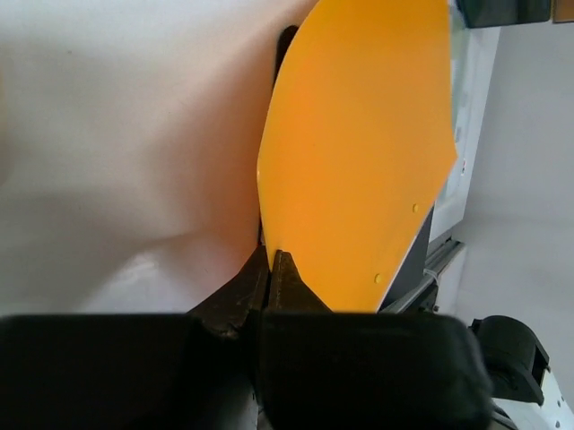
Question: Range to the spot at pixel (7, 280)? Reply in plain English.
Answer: The camera sees the spot at pixel (7, 280) at a depth of 107 mm.

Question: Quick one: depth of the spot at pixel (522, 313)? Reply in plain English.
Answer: Along the camera's viewing axis, the spot at pixel (522, 313) is 648 mm out.

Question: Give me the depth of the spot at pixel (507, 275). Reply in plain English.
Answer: In camera coordinates, the spot at pixel (507, 275) has a depth of 655 mm.

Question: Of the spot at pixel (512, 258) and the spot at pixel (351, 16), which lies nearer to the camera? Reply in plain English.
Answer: Between the spot at pixel (512, 258) and the spot at pixel (351, 16), the one that comes first in depth is the spot at pixel (351, 16).

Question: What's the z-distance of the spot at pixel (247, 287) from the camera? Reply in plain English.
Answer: The distance from the camera to the spot at pixel (247, 287) is 99 mm.

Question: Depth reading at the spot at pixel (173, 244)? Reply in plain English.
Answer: From where the picture was taken, the spot at pixel (173, 244) is about 152 mm away.

